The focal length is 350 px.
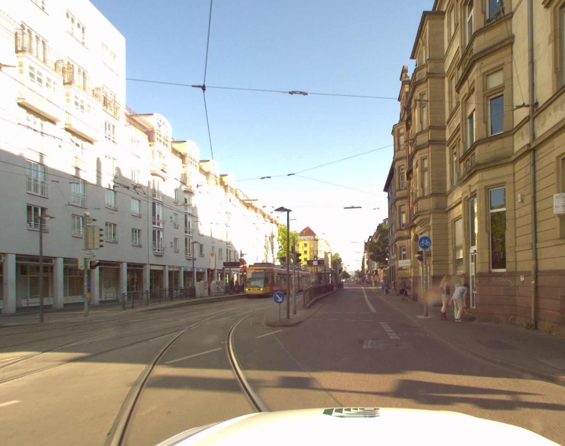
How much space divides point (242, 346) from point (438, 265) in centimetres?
1495

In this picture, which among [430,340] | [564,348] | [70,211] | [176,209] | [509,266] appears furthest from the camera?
[176,209]

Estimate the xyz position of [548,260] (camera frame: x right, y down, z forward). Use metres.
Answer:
(7.43, 0.94, 8.46)

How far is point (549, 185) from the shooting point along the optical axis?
8673 mm

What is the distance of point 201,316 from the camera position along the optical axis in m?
14.8

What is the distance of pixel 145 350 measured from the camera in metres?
7.08

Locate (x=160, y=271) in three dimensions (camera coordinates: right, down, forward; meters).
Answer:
(-13.76, 5.84, 43.29)

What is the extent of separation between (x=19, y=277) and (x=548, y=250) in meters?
31.4

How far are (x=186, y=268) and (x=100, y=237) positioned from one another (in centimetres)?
2519

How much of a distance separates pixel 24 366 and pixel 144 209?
106 ft

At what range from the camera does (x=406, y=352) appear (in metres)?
6.39

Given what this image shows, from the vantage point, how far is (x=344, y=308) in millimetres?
19568

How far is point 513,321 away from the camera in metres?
9.81

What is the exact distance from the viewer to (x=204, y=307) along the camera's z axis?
2181 cm

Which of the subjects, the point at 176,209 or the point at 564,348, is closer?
the point at 564,348

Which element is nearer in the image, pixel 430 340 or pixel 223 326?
pixel 430 340

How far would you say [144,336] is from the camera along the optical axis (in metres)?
8.95

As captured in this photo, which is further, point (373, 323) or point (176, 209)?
point (176, 209)

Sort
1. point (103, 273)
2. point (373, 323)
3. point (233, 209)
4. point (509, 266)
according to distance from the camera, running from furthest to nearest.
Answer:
point (233, 209), point (103, 273), point (373, 323), point (509, 266)

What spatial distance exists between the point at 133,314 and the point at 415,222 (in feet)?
54.1

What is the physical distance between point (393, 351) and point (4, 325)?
41.5 feet

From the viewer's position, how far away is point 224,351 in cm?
676

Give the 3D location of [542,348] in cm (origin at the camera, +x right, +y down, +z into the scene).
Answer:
(532, 249, 597)
